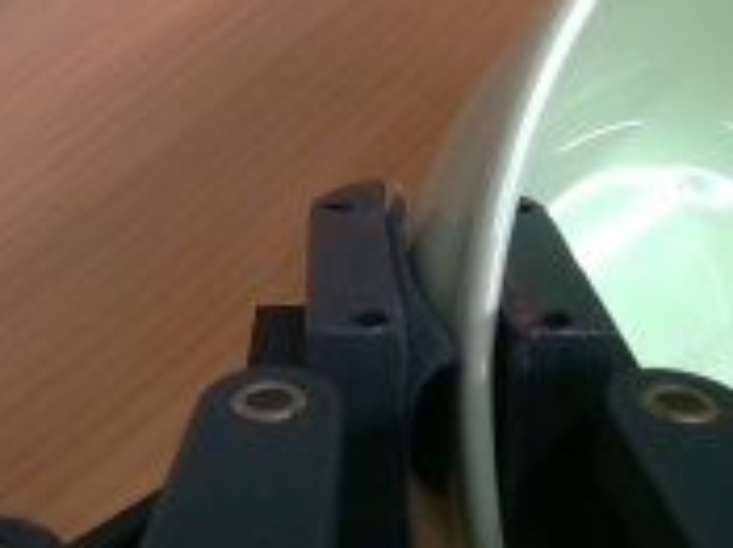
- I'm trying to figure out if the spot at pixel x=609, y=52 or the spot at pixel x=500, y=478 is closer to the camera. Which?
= spot at pixel x=500, y=478
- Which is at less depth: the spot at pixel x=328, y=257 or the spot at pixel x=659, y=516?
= spot at pixel x=659, y=516
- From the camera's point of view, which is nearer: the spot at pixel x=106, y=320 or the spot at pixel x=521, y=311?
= spot at pixel x=521, y=311
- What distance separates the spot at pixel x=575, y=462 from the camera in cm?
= 8.1
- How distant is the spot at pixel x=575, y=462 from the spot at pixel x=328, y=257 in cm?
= 3.0
